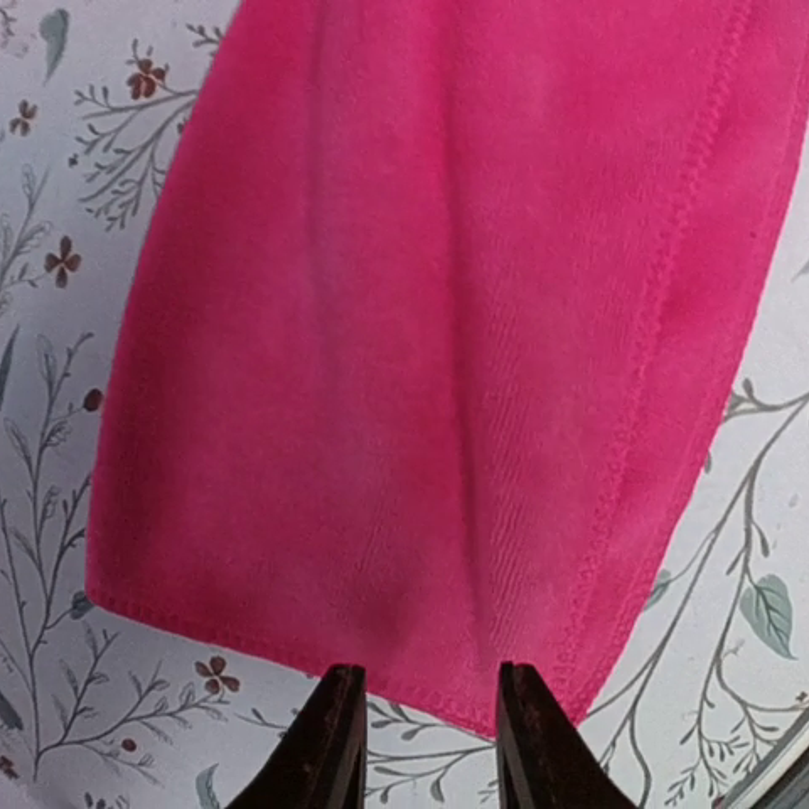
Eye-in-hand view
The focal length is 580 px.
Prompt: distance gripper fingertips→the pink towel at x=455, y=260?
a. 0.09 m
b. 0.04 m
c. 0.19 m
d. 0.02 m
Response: a. 0.09 m

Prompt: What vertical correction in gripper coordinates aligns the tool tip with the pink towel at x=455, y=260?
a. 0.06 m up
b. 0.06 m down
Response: a. 0.06 m up

